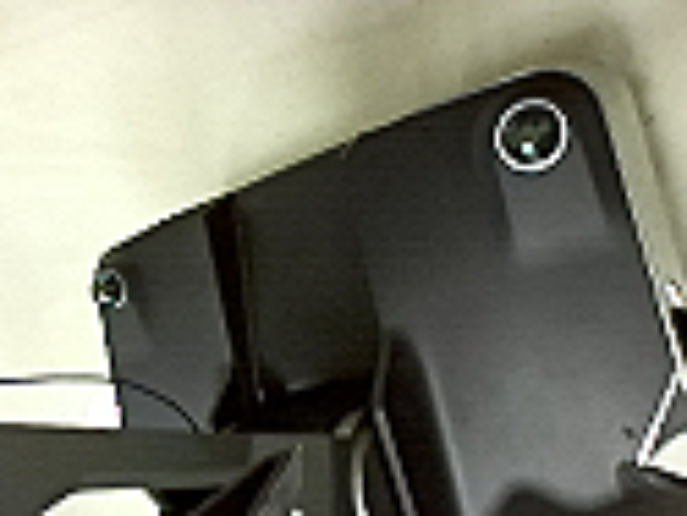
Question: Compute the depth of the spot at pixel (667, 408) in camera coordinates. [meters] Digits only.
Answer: 0.332

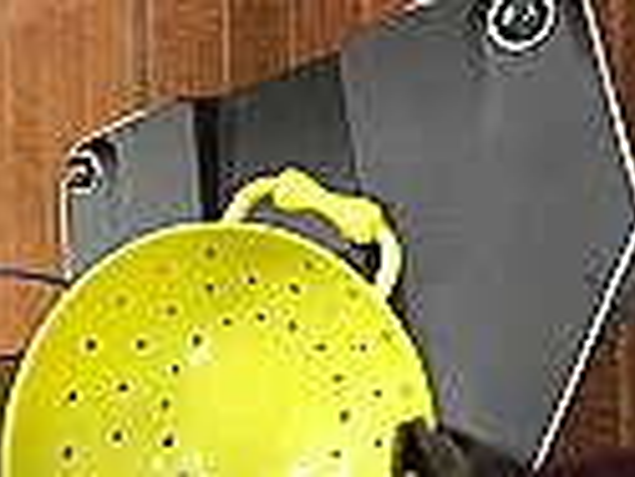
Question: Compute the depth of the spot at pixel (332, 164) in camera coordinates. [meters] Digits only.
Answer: 0.473

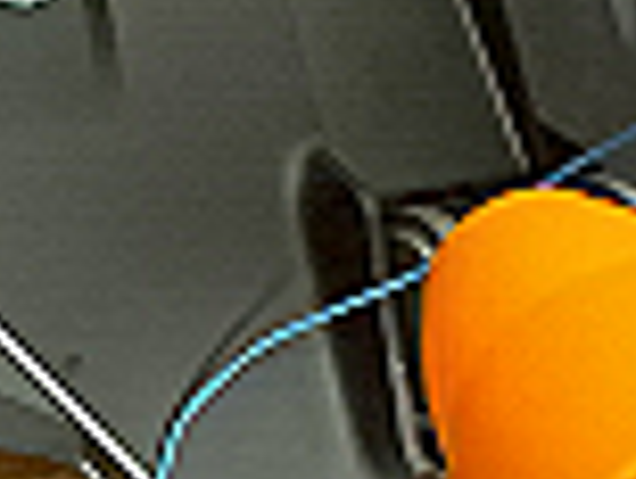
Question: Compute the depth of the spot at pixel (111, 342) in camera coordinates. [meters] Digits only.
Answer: 0.412

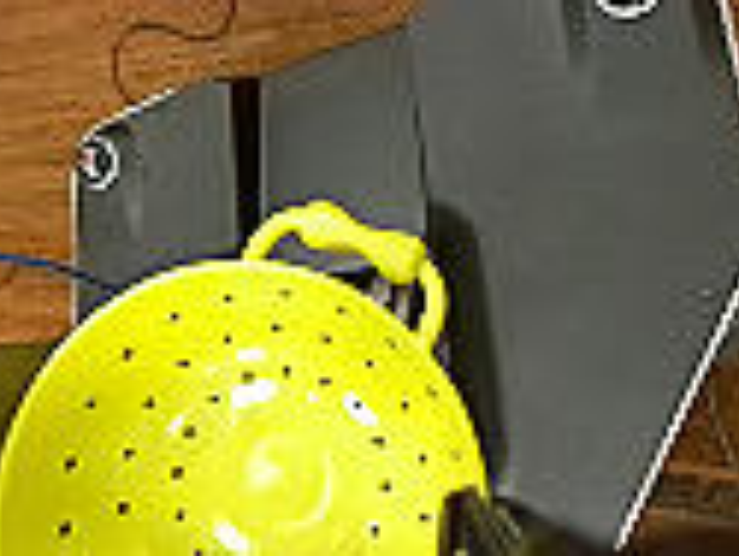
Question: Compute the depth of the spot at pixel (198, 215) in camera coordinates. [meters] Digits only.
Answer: 0.539

